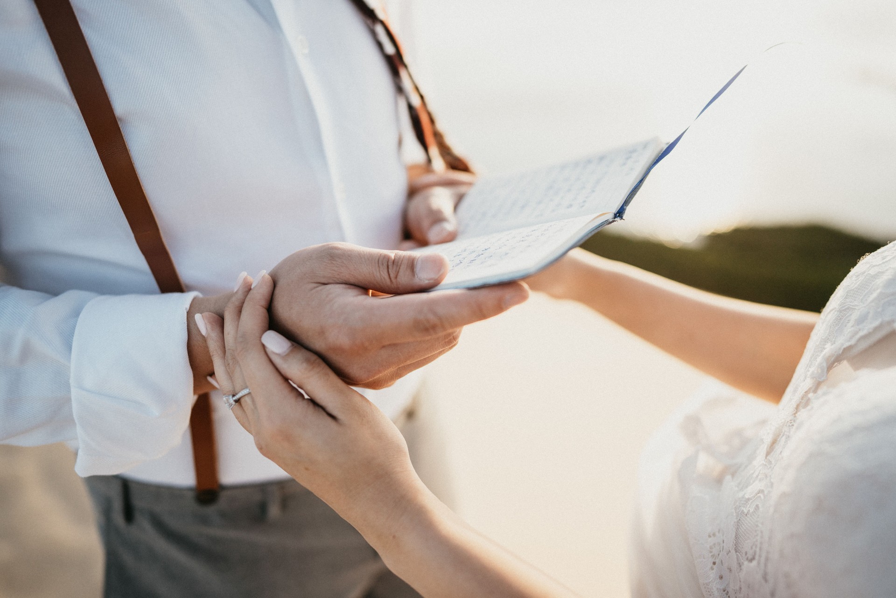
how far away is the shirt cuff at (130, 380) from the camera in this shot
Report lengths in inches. 15.5
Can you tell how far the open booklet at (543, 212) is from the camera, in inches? 16.7
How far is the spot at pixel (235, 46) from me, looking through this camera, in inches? 16.8
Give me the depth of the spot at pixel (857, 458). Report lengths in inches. 13.3
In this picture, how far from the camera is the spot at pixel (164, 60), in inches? 15.8
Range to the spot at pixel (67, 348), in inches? 15.4
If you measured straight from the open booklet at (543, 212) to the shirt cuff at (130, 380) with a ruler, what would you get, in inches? 11.9
